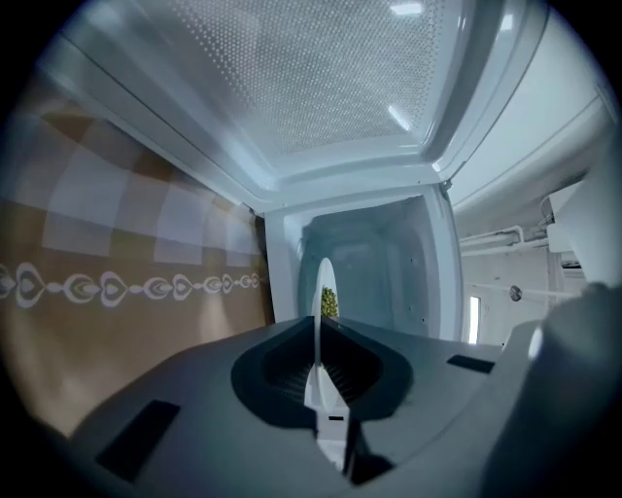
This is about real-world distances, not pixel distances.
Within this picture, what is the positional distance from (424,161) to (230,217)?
20.4 cm

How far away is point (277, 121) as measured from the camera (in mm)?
76

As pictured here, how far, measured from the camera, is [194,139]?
0.219 feet

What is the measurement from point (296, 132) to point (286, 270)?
0.147 m

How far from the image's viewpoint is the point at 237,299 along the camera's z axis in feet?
0.464

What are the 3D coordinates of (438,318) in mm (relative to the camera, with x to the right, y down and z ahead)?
(154, 87, 136)

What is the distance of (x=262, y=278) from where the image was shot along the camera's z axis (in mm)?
196

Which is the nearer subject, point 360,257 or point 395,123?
point 395,123

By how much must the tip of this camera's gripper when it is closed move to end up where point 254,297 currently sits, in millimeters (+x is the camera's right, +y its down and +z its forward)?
(-81, 8, 59)

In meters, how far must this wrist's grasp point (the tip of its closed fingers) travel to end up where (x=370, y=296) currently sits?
0.337

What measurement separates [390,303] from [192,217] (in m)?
0.461

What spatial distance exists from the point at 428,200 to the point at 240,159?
20.2cm

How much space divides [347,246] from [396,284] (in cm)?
17.0

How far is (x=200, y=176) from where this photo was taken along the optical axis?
99 mm

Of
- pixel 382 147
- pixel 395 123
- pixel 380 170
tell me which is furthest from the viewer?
pixel 380 170

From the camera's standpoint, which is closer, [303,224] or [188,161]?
[188,161]

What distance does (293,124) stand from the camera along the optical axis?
0.080 m

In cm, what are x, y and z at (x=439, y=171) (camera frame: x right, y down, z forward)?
(13.1, -7.9, 11.3)

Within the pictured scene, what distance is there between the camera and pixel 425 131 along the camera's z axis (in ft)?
0.256

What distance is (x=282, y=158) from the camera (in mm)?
109

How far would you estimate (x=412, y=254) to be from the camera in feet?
0.816

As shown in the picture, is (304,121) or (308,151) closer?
(304,121)

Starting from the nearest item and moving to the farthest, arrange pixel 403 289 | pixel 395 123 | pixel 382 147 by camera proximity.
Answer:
pixel 395 123
pixel 382 147
pixel 403 289

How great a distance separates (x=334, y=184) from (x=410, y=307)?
0.316 m

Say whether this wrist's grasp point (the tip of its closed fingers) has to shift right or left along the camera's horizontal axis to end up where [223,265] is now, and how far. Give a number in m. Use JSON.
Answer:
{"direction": "left", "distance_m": 0.096}

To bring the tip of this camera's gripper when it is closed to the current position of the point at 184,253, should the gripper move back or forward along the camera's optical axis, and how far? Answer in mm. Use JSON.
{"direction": "back", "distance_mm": 20}

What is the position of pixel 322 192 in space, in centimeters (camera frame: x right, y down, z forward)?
(1.0, -6.0, 15.2)
